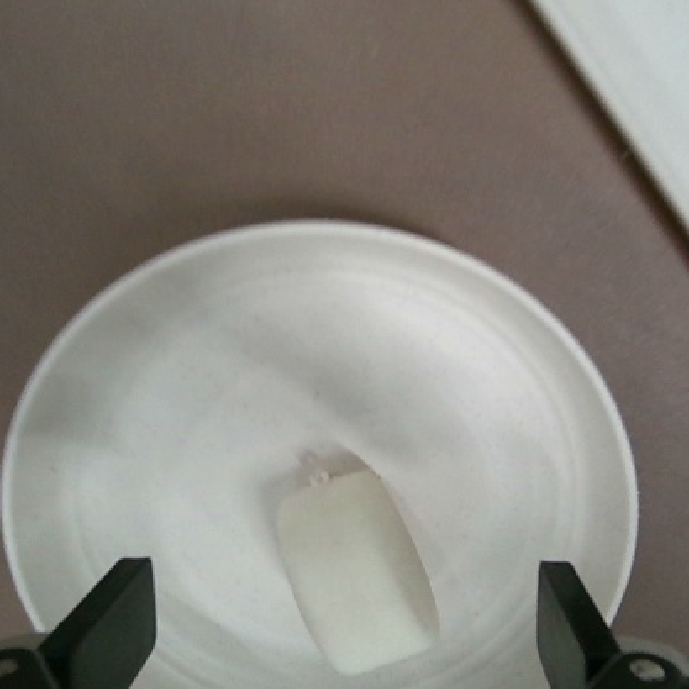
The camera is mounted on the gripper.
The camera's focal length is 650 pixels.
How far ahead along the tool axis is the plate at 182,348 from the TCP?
approx. 4.1 cm
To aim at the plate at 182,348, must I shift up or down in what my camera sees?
up
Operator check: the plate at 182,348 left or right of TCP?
left
